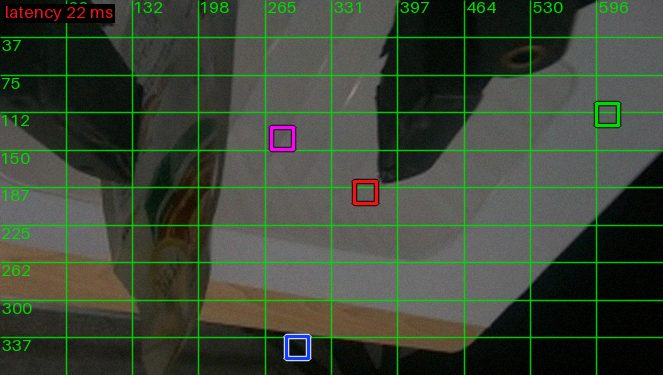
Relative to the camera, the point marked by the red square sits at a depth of 277 mm.
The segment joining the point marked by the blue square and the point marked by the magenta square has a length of 1285 mm.
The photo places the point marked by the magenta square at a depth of 248 mm.
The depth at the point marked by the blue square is 1426 mm.
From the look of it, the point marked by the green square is 415 mm from the camera.
